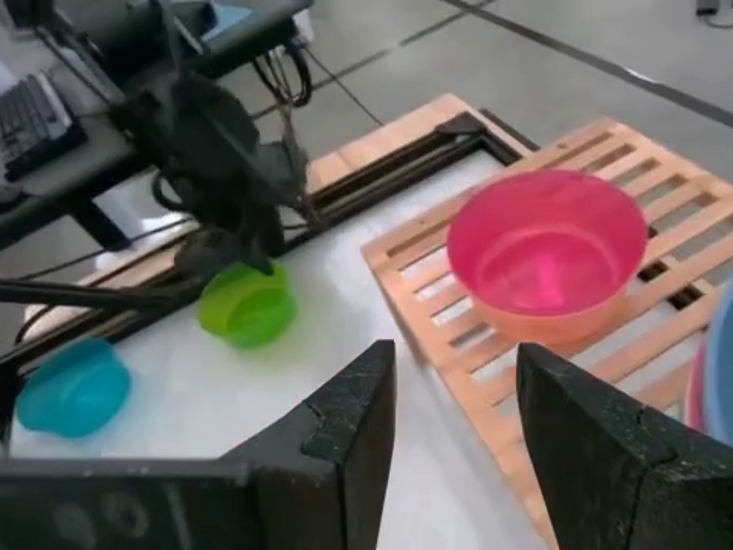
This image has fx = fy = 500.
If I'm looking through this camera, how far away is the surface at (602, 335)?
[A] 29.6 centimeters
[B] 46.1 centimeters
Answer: [A]
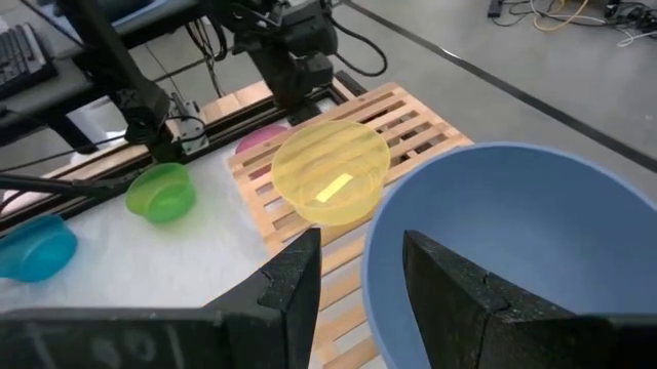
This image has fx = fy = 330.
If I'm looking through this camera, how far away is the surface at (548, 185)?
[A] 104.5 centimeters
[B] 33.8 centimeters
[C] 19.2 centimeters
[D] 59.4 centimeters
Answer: [C]
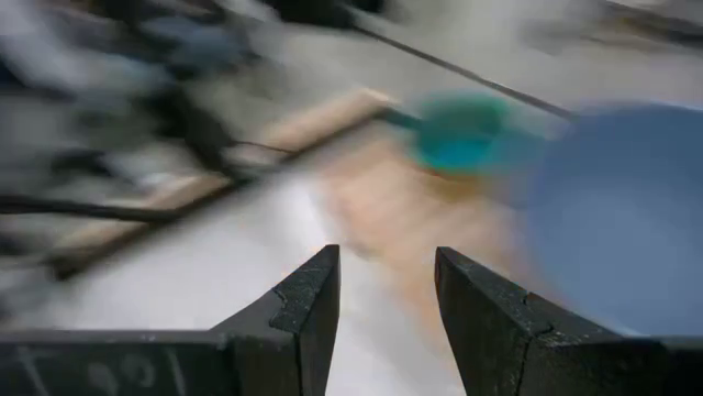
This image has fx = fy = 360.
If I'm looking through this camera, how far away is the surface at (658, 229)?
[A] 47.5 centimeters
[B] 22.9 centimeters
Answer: [B]
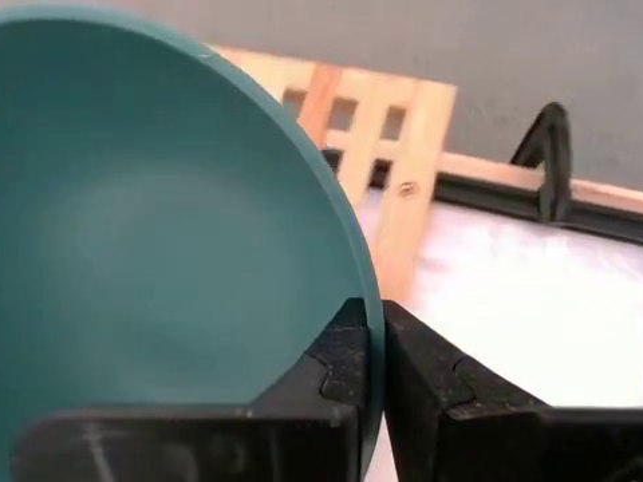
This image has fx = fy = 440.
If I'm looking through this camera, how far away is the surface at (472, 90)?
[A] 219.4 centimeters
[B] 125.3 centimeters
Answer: [B]
